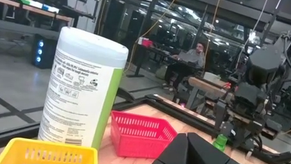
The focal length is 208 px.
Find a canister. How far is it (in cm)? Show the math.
Pixel: (82, 88)
Opposite edges: (49, 82), (114, 97)
Span in pixels = sqrt((114 - 49)**2 + (97 - 82)**2) = 67 px
Physical span ~ 10.1 cm
Depth = focal length * physical span / span in pixels = 208 * 10.1 / 67 = 31.4 cm
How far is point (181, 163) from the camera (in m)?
0.07
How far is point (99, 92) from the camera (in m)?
0.32
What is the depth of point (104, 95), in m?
0.33
